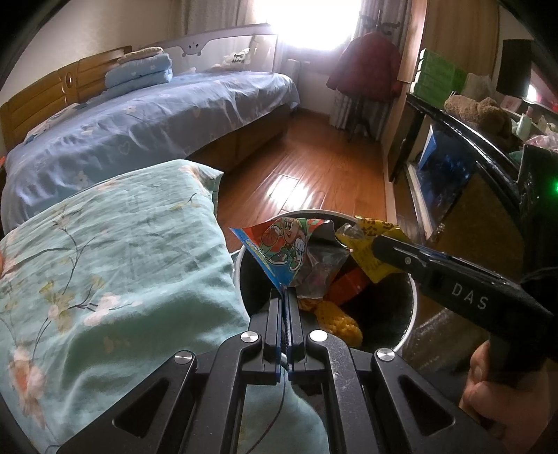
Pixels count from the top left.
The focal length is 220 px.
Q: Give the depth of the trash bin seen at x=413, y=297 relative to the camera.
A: ~0.201 metres
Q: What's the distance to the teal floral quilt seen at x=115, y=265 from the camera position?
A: ~0.164 metres
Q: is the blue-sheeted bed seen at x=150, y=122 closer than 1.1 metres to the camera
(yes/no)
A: yes
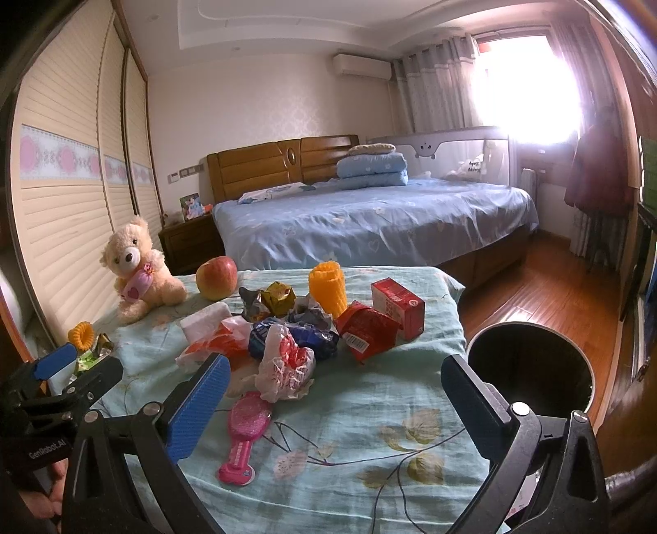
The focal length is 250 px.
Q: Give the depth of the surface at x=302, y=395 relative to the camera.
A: ~0.236 metres
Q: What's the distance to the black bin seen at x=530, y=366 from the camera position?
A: ~0.304 metres
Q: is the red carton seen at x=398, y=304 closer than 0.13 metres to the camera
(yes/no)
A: no
